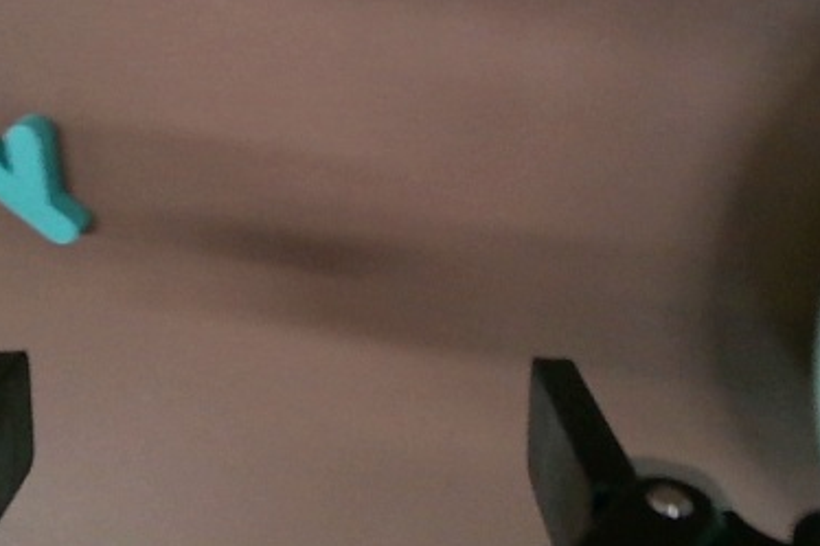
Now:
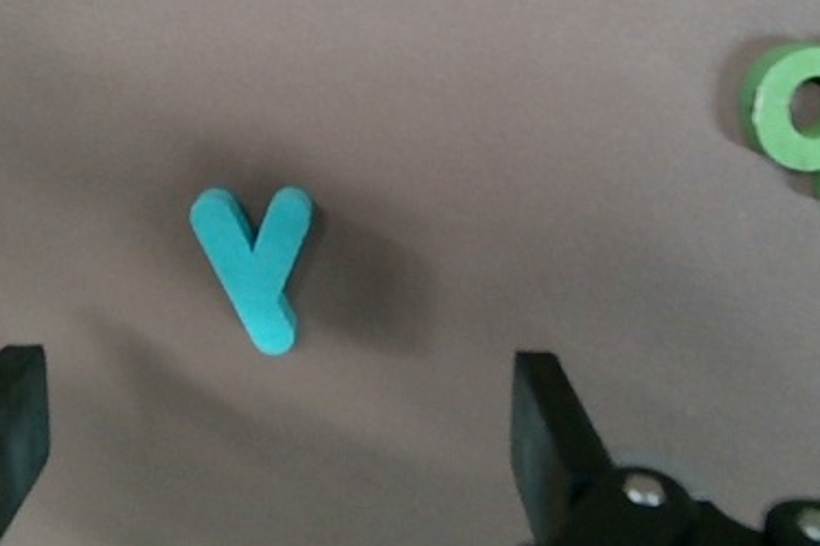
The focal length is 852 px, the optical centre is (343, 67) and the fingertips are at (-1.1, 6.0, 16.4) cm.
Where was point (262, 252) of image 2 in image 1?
[20, 173]
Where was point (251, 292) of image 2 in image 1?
[28, 205]
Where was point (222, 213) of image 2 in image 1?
out of view
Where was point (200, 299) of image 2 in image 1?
[0, 222]
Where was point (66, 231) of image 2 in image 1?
out of view
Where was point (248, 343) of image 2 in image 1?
[49, 242]
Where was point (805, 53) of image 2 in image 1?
out of view
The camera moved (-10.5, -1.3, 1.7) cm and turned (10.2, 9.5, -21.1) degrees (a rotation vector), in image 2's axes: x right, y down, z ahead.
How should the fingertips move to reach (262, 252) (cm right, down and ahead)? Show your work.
Match in image 1: (20, 173)
Lens distortion: small
Corrected for the turn = (20, 173) rotated by (-10.2, -9.5, 21.1) degrees = (-212, 177)
Disparity in x = -212 - 262 = -474 px
Pixels from centre = -212 - 343 = -555 px
Depth = (focal length * move right - pixels from centre * move ahead) / disparity = (852 * (-10.5) - (-555) * 1.7) / (-474) = (-8946 - (-943.5)) / (-474) = -8002.5 / (-474) = 16.9 cm
Right of the camera = (x - centre x) * depth / focal length = (262 - 343) * 16.9 / 852 = -1.6 cm
Down from the camera = (y - centre y) * depth / focal length = (252 - 67) * 16.9 / 852 = 3.7 cm
Offset = (right, down, depth) - fingertips = (-1.6, 3.7, 16.9) - (-1.1, 6.0, 16.4) = (-0.5, -2.3, 0.5) cm
Between the fingers? no
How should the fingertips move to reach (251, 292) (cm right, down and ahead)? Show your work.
Match in image 1: (28, 205)
Lens distortion: small
Corrected for the turn = (28, 205) rotated by (-10.2, -9.5, 21.1) degrees = (-220, 214)
Disparity in x = -220 - 251 = -471 px
Pixels from centre = -220 - 343 = -563 px
Depth = (focal length * move right - pixels from centre * move ahead) / disparity = (852 * (-10.5) - (-563) * 1.7) / (-471) = (-8946 - (-957.1)) / (-471) = -7988.9 / (-471) = 17.0 cm
Right of the camera = (x - centre x) * depth / focal length = (251 - 343) * 17.0 / 852 = -1.8 cm
Down from the camera = (y - centre y) * depth / focal length = (292 - 67) * 17.0 / 852 = 4.5 cm
Offset = (right, down, depth) - fingertips = (-1.8, 4.5, 17.0) - (-1.1, 6.0, 16.4) = (-0.7, -1.5, 0.6) cm
Between the fingers? maybe
